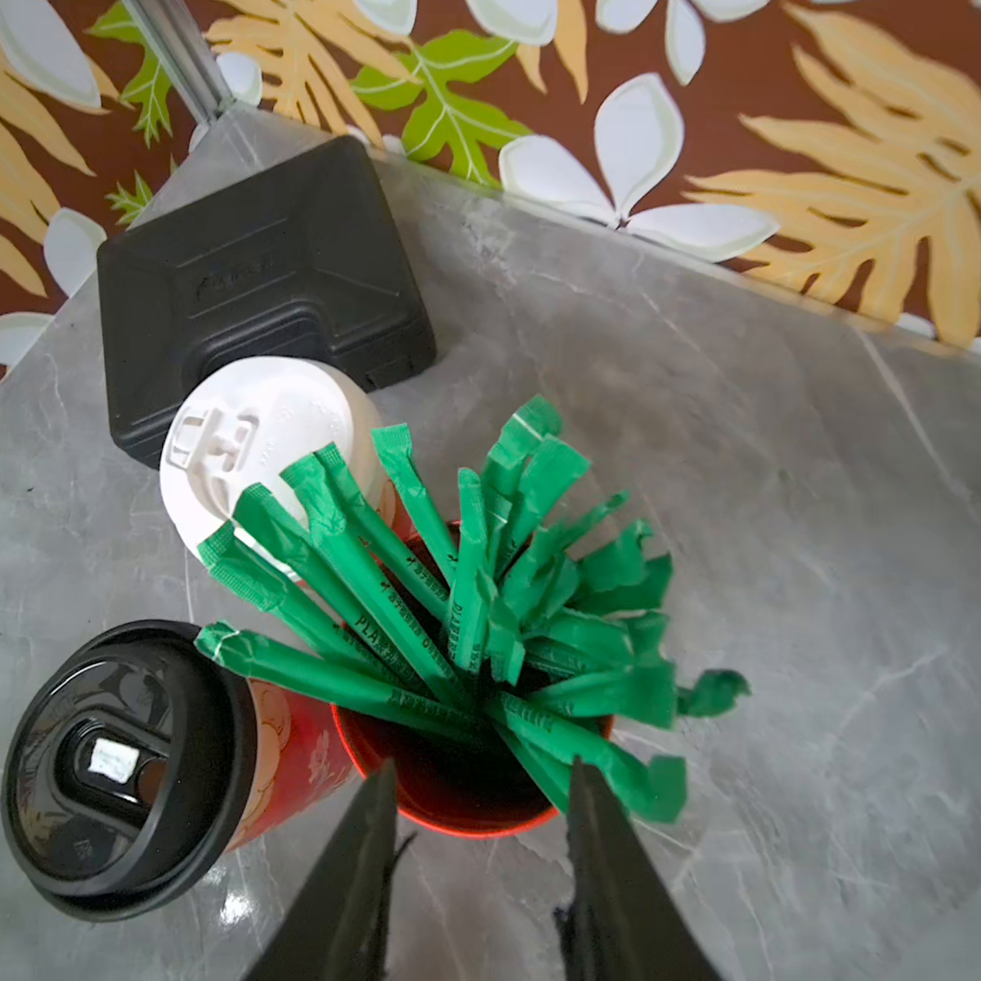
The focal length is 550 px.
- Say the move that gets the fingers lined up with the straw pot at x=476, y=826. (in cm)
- 0.2 cm right / 9.1 cm down
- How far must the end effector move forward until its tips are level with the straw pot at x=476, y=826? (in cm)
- 5.7 cm
